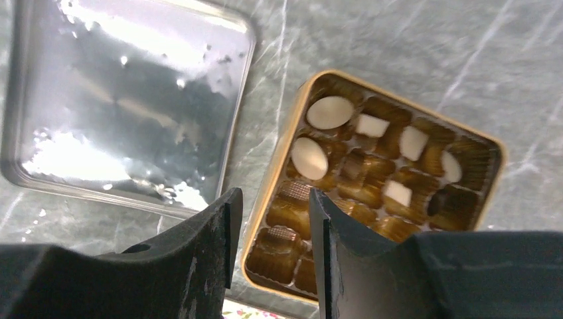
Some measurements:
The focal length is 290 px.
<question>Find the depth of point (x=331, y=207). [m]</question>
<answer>0.115</answer>
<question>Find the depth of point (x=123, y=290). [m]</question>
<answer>0.045</answer>
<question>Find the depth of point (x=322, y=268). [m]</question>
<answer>0.092</answer>
